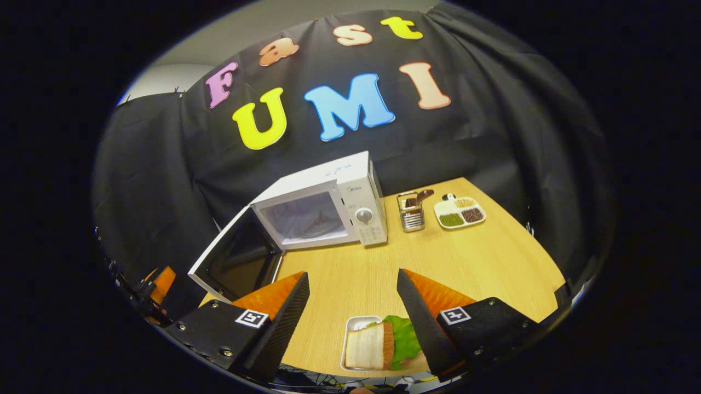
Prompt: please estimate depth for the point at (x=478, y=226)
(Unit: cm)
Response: 41.7 centimeters

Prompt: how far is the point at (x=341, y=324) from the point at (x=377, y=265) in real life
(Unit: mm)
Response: 200 millimeters

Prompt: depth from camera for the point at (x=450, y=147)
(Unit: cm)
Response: 69.1 centimeters

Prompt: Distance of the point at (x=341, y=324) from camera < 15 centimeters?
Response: no

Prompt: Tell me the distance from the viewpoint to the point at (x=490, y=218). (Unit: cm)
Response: 42.4 centimeters

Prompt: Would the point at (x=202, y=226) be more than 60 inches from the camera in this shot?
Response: no

